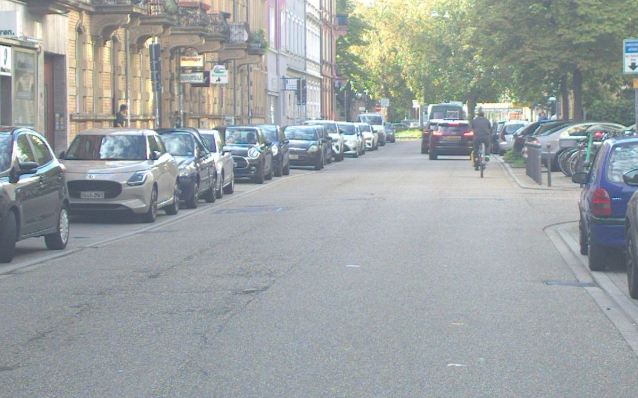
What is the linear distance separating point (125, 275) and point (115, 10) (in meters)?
32.5

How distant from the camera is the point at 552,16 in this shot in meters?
64.1

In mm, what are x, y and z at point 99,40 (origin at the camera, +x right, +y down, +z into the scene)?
(-5604, -4032, 50462)

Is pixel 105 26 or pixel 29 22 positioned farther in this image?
pixel 105 26

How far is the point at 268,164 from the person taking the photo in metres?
48.9

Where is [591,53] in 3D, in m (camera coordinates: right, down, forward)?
(8.63, -4.56, 62.58)

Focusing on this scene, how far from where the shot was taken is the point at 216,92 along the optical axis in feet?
236

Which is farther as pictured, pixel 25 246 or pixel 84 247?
pixel 84 247

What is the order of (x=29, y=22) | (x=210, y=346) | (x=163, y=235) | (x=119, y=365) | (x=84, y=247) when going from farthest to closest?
(x=29, y=22)
(x=163, y=235)
(x=84, y=247)
(x=210, y=346)
(x=119, y=365)

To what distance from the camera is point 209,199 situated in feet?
117

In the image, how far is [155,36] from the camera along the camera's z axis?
58.2 m

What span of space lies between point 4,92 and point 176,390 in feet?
99.6

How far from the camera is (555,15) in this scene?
6408cm

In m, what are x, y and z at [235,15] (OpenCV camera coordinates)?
(-3.28, -7.18, 77.63)

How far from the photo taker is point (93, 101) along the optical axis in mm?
49077

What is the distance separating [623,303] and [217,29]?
48.5m

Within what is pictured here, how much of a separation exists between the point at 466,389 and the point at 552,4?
59977mm

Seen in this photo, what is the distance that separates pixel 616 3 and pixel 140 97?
16388mm

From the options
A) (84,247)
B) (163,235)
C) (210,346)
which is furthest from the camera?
(163,235)

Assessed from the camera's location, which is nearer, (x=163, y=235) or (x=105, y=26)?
(x=163, y=235)

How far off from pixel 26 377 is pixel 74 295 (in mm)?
5436

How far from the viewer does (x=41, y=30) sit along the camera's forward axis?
141 ft

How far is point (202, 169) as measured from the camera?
35.8 m
